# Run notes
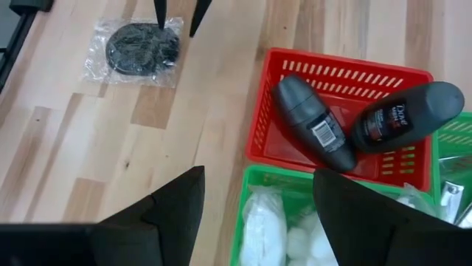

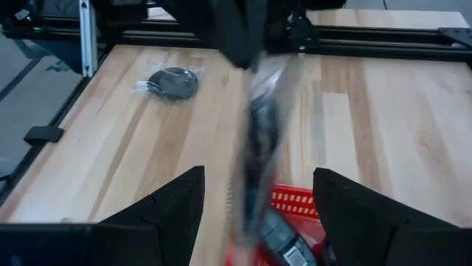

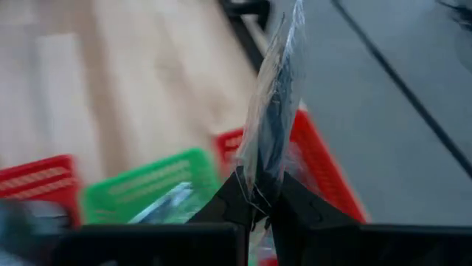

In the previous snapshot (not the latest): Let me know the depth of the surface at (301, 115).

39.8 centimetres, roughly.

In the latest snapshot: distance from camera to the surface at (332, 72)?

Somewhere near 155.3 centimetres.

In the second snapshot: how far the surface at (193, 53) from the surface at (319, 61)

Straight line: 26.0 centimetres.

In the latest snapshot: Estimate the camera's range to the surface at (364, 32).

Somewhere near 179.0 centimetres.

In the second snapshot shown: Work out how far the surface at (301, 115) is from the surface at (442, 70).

Close to 28.9 centimetres.

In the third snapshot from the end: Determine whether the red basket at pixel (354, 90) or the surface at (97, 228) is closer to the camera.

The nearer one is the surface at (97, 228).

